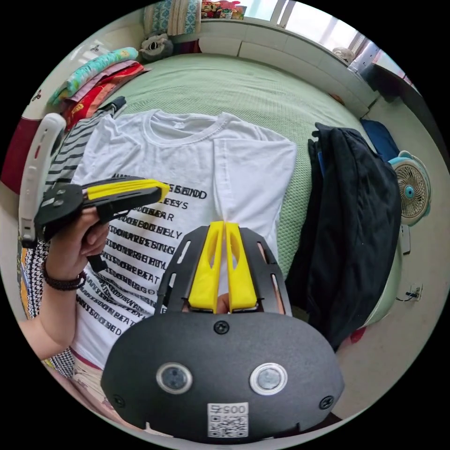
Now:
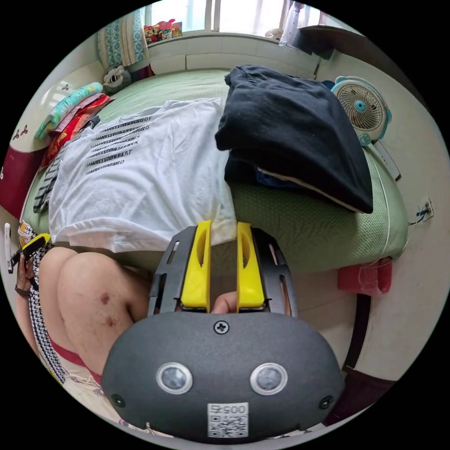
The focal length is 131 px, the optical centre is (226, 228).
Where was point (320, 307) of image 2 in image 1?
hidden
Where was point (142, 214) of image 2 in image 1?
hidden
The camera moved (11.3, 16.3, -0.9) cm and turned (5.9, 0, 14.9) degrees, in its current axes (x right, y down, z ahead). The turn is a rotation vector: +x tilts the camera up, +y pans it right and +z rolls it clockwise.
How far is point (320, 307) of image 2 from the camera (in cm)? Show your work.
Same point in image 1: hidden, so can't triangulate
Estimated depth ≈ 52.7 cm
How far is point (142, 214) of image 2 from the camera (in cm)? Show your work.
Same point in image 1: hidden, so can't triangulate
Estimated depth ≈ 17.1 cm
